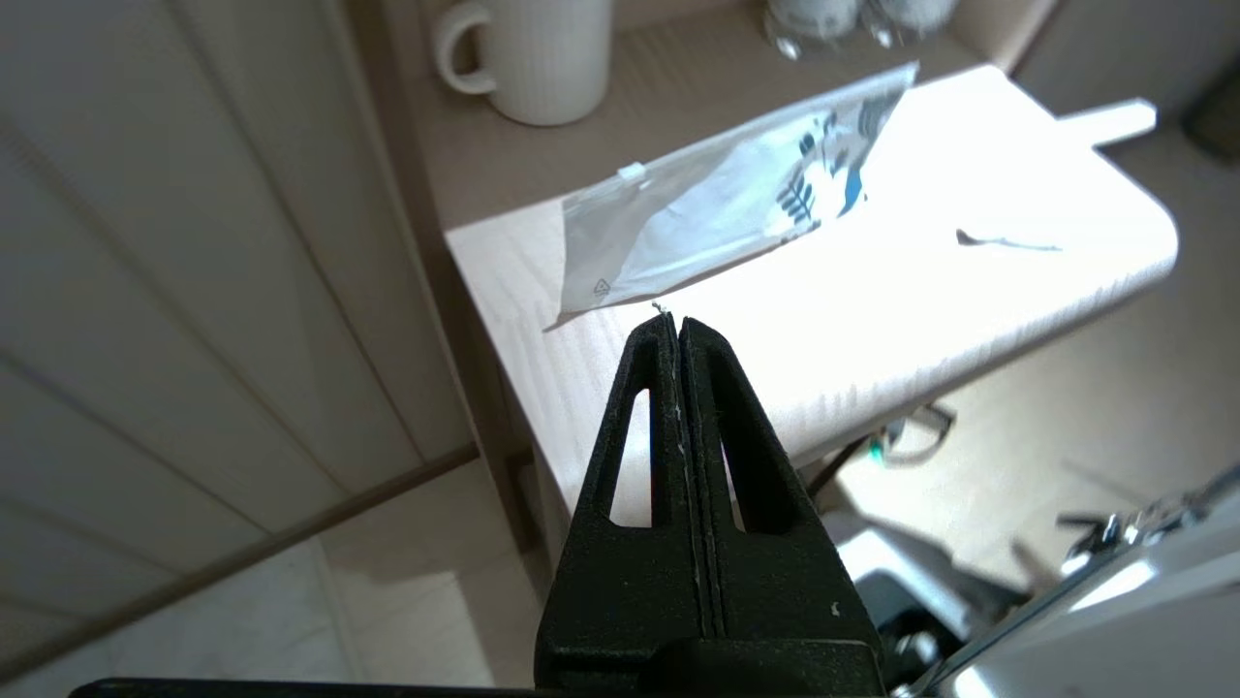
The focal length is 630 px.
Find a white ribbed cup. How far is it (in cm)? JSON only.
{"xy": [544, 37], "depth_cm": 37.6}
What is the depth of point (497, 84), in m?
0.40
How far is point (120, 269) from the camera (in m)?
0.46
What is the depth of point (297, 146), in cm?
45.4
